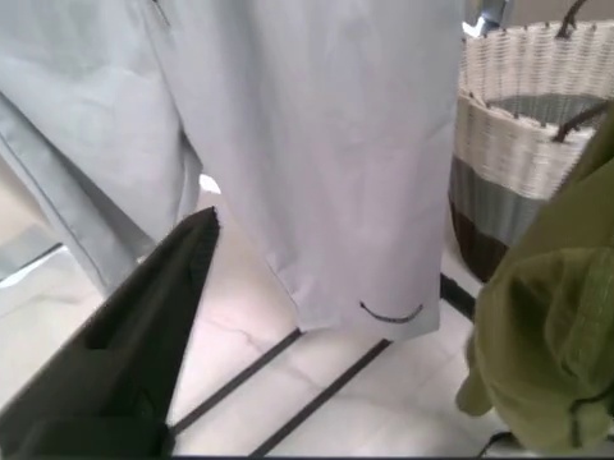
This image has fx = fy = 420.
Operator: The spot at x=489, y=21: more than 110 centimeters from the lens or not? Yes or no?
Robot: yes
Operator: For this image, is the spot at x=558, y=95 less than 55 centimeters away from the camera? Yes or no?
Robot: no
Operator: Need depth of the spot at x=512, y=109 from the camera. Reply in plain English.
Robot: I'd say 82.7 centimeters.
Operator: Next: the spot at x=223, y=294 or the spot at x=518, y=59, which is closer to the camera? Reply in plain English.
Robot: That would be the spot at x=518, y=59.
Operator: Give me the range from the camera to the spot at x=518, y=104. Reply in plain English.
Robot: 81.7 centimeters, roughly.
Operator: If I drew a straight line from the spot at x=512, y=109 to the spot at x=518, y=104, how long would it be? Reply in plain English.
Robot: Best guess: 1.6 centimeters.
Operator: Let me check the distance from the spot at x=489, y=21 to the spot at x=512, y=40. Reply in plain English.
Robot: Close to 94.3 centimeters.
